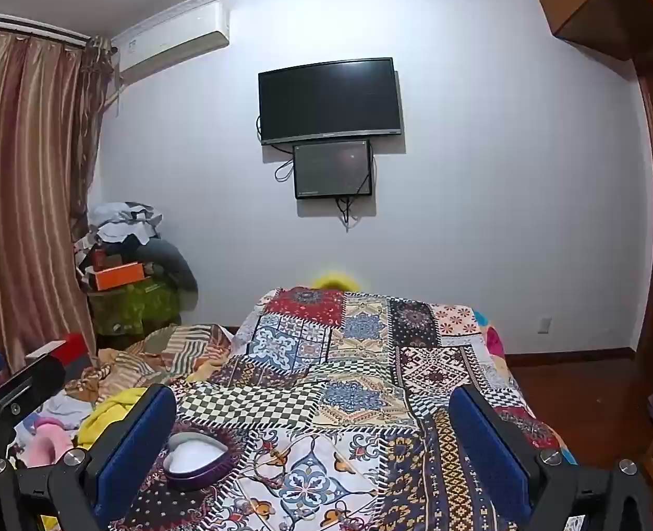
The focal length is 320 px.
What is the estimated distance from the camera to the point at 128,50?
1.573 m

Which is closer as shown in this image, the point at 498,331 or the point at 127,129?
the point at 498,331

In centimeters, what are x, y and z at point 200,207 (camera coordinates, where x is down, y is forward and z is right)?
(-36.5, 182.2, -75.5)

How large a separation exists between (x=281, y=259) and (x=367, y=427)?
142.4 cm

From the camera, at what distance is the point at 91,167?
1797 millimetres

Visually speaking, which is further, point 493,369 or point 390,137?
point 390,137

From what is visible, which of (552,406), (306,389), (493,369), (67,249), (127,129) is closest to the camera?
(306,389)

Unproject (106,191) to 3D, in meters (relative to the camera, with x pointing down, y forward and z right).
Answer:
(-0.588, 1.925, -1.590)

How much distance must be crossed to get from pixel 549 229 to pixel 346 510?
1.764m

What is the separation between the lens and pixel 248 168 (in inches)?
68.06

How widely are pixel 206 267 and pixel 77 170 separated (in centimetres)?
120.0

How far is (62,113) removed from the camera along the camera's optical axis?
1447mm

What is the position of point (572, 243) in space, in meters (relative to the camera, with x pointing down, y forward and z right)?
(-0.166, 1.456, 1.413)

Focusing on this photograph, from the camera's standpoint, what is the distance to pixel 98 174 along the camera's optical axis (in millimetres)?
1894

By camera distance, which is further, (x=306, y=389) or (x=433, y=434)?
(x=306, y=389)

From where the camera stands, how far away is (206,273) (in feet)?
6.229

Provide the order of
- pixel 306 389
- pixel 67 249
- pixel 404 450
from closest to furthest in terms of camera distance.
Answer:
pixel 404 450, pixel 306 389, pixel 67 249

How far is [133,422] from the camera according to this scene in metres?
0.074

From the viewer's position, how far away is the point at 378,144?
157.9 centimetres

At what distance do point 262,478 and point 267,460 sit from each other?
4.0cm

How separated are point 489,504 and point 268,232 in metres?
1.681

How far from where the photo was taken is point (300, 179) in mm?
1619

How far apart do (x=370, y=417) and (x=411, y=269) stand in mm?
1278
